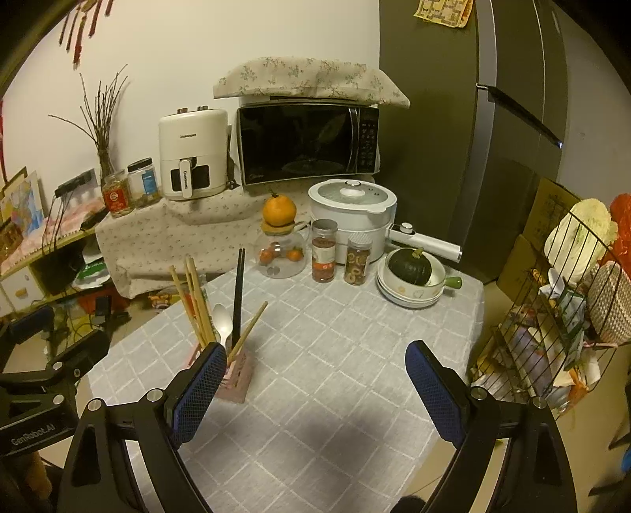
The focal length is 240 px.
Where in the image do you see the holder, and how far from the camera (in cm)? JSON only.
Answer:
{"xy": [237, 375], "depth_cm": 32.7}

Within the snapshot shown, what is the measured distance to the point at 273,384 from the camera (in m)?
0.39

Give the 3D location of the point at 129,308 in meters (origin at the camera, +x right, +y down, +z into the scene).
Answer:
(-0.827, 0.136, 0.832)

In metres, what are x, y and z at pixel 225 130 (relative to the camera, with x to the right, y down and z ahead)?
(-0.298, -0.481, 0.646)

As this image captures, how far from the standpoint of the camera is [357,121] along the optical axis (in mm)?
644

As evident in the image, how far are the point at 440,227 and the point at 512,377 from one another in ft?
1.82

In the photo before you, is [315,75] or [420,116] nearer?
[315,75]

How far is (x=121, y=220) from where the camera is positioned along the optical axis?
0.60 metres

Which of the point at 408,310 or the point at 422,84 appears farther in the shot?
the point at 422,84

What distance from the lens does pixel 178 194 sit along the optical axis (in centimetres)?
65.4

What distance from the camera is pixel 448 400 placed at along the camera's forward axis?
0.07 metres

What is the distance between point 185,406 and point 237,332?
286 mm

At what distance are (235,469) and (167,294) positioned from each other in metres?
0.65

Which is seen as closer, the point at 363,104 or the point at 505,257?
the point at 363,104

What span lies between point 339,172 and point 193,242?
54.1cm

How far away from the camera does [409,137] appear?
0.77 m

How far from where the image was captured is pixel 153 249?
2.272 ft

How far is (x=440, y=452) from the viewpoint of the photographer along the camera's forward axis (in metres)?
0.46

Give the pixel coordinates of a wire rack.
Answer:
(560, 315)
